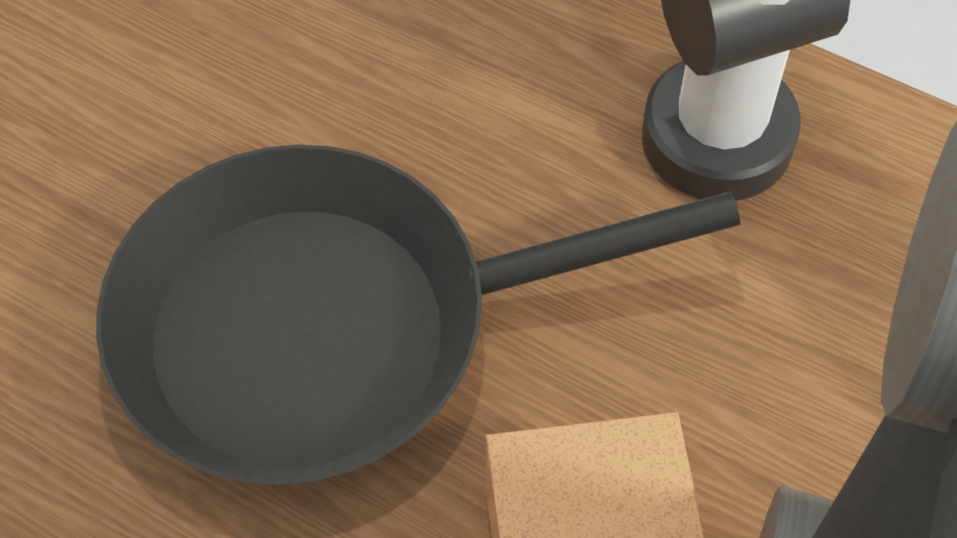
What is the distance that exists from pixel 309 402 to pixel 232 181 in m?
0.161

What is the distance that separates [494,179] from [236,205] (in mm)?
177

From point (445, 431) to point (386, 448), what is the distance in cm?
6.3

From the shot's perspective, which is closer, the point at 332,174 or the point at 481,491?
the point at 481,491

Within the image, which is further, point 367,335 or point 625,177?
point 625,177

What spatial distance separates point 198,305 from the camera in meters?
0.936

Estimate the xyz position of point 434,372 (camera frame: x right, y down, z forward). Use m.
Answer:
(-0.028, 0.066, 0.909)

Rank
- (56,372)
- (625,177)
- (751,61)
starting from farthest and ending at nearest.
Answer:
1. (625,177)
2. (56,372)
3. (751,61)

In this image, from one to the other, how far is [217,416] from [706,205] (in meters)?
0.334

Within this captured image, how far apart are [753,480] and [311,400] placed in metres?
0.279

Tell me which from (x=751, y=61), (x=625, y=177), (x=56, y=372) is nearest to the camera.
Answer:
(x=751, y=61)

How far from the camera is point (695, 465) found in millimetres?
882

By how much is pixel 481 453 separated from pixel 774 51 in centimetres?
30.4

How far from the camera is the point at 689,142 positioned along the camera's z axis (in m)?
0.959

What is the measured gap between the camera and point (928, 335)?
0.400 metres

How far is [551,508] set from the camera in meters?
0.767

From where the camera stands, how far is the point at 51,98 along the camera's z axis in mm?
1026

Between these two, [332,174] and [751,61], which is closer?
[751,61]

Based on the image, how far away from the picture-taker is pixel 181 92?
3.370ft

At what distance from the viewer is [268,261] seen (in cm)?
95.2

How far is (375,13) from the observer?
1062 millimetres

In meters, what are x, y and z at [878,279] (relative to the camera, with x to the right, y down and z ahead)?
(0.265, 0.007, 0.946)

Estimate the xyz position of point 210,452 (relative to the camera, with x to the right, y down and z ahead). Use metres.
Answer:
(-0.164, 0.112, 0.874)
